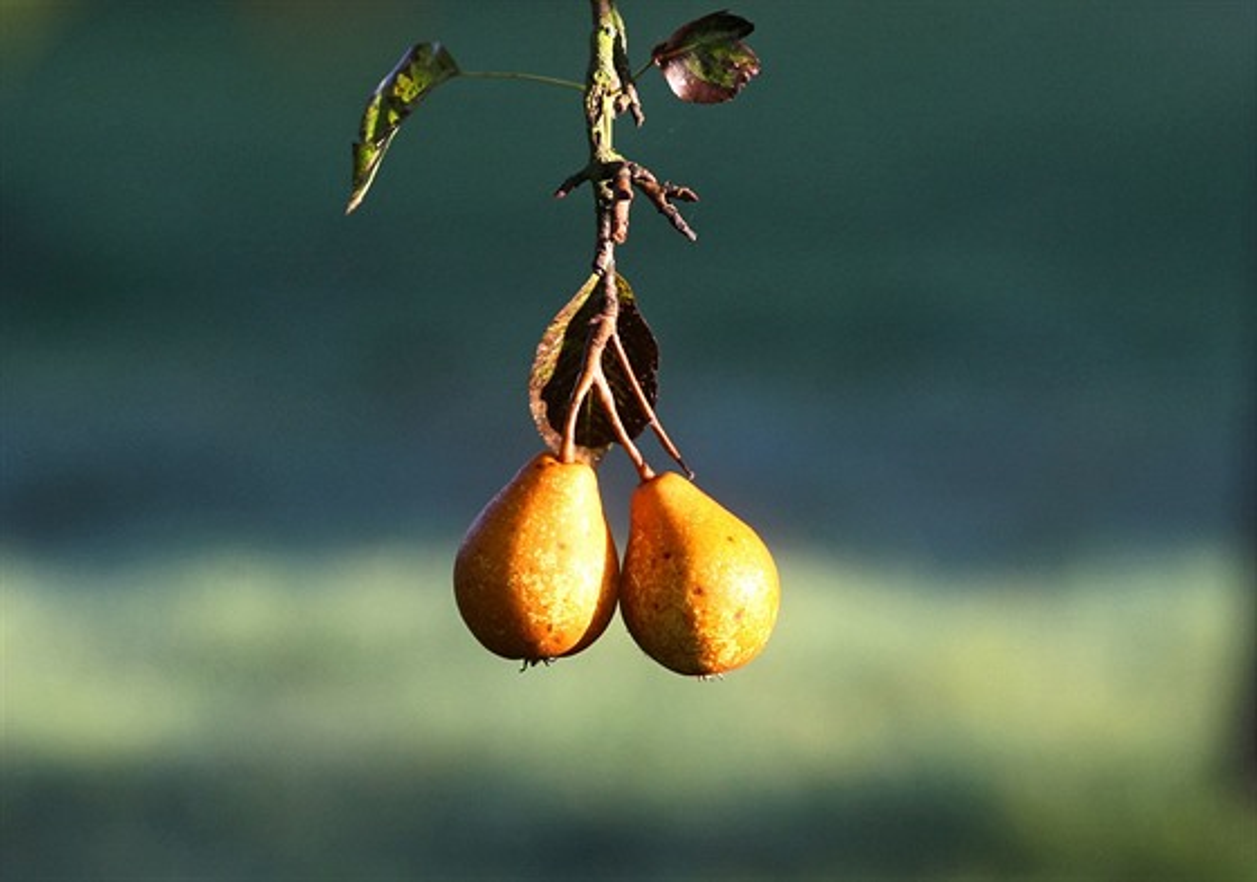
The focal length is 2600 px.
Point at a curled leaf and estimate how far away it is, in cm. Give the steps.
Position in the image: (571, 364)
Edges: (582, 456), (618, 274)
Apparent size = sqrt((618 - 582)^2 + (456 - 274)^2) = 186 px
Physical size ≈ 6.4 cm
Distance from the camera = focal length * physical size / apparent size = 2600 * 6.4 / 186 = 89.5 cm
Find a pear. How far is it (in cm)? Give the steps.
Position in the image: (539, 564)
Edges: (519, 658), (562, 463)
Apparent size = sqrt((562 - 519)^2 + (658 - 463)^2) = 200 px
Physical size ≈ 6.7 cm
Distance from the camera = focal length * physical size / apparent size = 2600 * 6.7 / 200 = 87.1 cm
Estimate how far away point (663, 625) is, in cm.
86.8
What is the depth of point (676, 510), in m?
0.887
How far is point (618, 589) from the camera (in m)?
0.893
